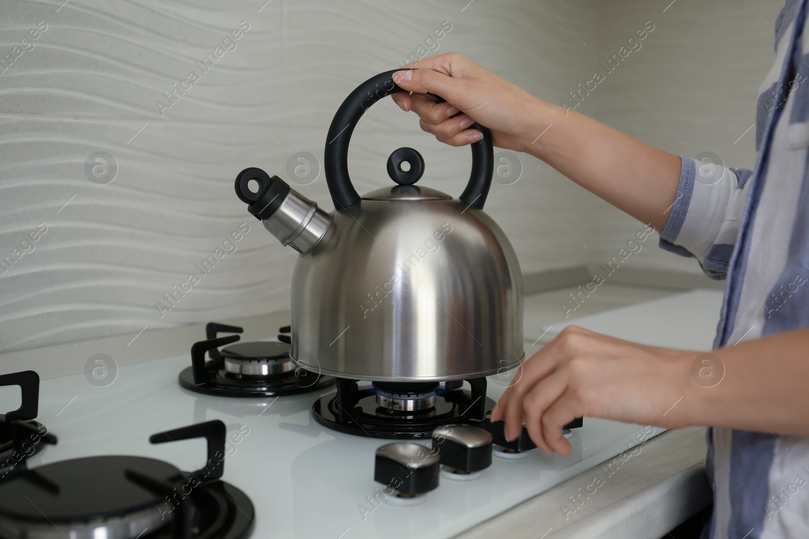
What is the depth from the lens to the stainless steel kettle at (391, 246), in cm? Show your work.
Edges: (387, 70), (387, 380)
Physical size parallel to the image plane ≈ 29.3 cm
Size in pixels = 380 − 70 = 310 px
Focal length ≈ 650 px
Distance = focal length × physical size ÷ size in pixels = 650 × 29.3 ÷ 310 = 61.4 cm
